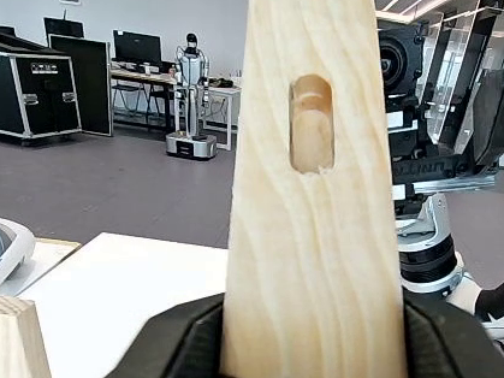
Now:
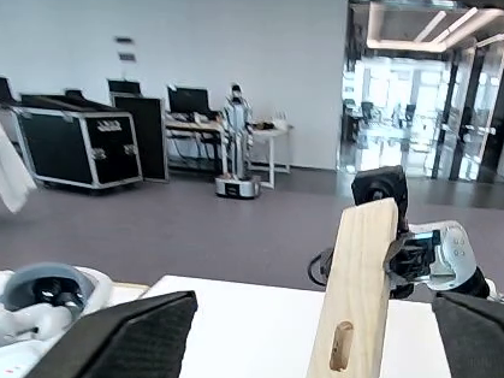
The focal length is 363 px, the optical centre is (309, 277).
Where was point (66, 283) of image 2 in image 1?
out of view
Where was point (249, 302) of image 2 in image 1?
[199, 265]
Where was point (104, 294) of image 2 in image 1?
[23, 250]
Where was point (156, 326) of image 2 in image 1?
on the gripper
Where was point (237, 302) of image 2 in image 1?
[186, 265]
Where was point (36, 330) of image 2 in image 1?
out of view
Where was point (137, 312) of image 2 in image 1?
on the gripper
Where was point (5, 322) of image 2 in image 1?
out of view
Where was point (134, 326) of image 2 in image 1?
on the gripper
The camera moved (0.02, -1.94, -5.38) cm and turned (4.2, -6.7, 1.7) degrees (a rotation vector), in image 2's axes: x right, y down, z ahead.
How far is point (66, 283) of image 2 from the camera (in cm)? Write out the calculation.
Same point in image 1: out of view, so can't triangulate
Depth: about 71.9 cm
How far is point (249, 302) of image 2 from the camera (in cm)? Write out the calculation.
Same point in image 1: (199, 265)
Lens distortion: small
Without the rotation = (199, 265) rotated by (-4.2, 6.7, -1.7) degrees = (244, 294)
Parallax in y = 294 - 302 = -8 px, too small to triangulate
Depth: about 80.6 cm
